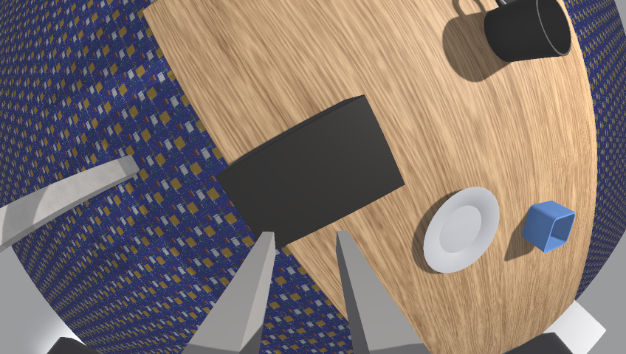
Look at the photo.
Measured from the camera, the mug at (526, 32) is 7.0 inches away.
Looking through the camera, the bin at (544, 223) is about 11.6 inches away.
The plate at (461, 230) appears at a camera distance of 13.2 inches.
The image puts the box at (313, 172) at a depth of 8.0 inches.
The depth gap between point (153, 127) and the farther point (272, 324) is 15.0 inches.
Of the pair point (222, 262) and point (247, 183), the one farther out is point (222, 262).
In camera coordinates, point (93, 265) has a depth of 51.4 inches.
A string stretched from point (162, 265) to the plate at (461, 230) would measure 64.4 inches.
